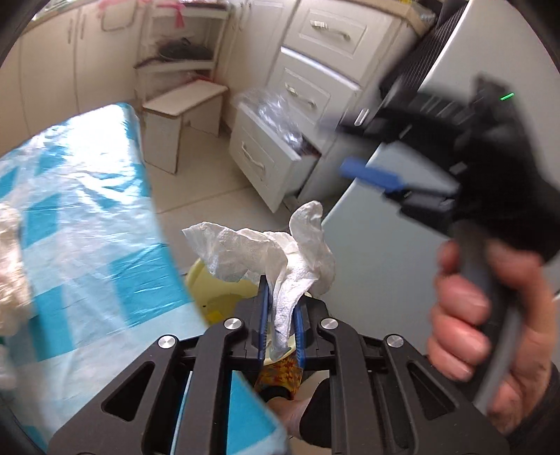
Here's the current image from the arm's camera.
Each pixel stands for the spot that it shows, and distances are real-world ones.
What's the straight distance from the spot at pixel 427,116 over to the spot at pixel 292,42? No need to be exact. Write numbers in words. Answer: Sixty-four centimetres.
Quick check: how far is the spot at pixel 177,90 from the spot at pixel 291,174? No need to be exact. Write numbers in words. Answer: Sixty centimetres.
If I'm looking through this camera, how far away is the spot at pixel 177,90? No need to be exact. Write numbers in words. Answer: Sixty-six centimetres.
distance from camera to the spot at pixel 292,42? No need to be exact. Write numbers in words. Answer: Forty-seven centimetres.
